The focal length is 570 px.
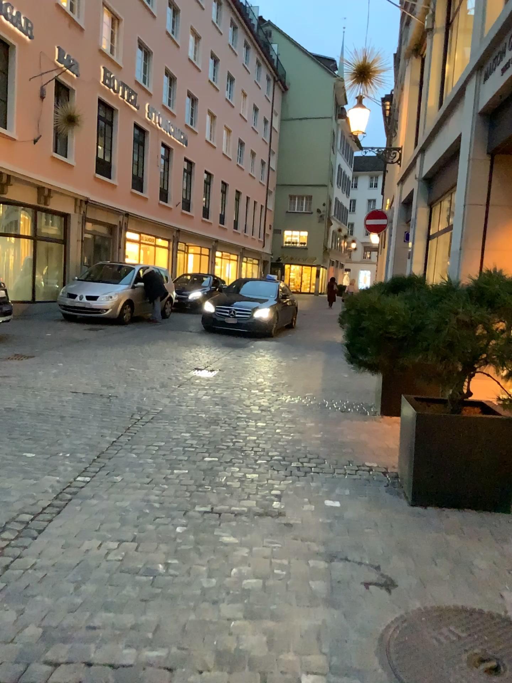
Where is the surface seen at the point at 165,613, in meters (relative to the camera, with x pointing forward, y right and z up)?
(2.23, -0.35, -1.10)

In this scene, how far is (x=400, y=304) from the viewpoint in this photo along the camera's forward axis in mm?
3369

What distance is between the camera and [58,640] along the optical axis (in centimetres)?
205

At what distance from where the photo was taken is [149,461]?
409cm

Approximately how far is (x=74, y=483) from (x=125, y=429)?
1.29 m

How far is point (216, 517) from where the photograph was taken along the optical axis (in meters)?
3.17

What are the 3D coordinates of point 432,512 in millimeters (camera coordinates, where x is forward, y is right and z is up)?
(3365, 1053, -1059)

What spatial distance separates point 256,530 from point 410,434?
1158mm

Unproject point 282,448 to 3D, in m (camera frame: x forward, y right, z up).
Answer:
(4.58, 0.22, -0.92)

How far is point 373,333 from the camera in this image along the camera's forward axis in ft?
11.6

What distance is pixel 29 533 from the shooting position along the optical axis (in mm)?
2859

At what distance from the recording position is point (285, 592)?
2424mm

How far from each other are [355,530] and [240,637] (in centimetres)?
113

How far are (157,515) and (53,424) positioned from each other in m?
2.04

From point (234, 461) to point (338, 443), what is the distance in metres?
1.03

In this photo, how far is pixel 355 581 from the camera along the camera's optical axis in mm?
2533

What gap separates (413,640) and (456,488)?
1.49m

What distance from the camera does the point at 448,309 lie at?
327 cm
